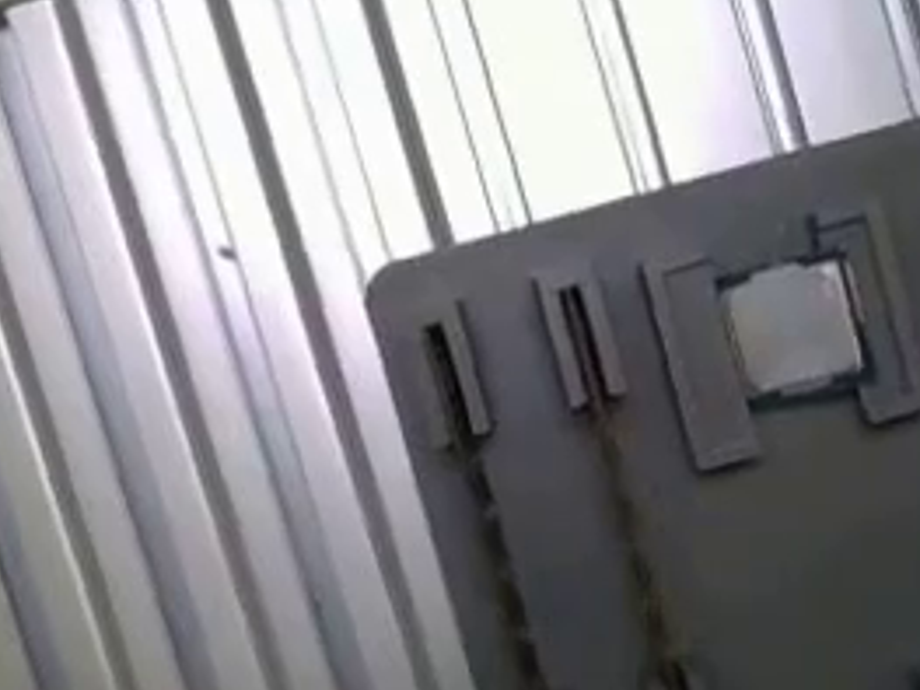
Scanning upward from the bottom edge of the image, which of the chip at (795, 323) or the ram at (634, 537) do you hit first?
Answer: the ram
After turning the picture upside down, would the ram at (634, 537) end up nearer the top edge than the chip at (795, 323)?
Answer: yes
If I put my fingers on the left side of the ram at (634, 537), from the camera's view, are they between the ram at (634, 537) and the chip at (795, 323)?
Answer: no
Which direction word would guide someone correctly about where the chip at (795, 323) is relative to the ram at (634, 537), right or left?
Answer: right
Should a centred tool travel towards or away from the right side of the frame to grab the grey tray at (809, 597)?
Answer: towards
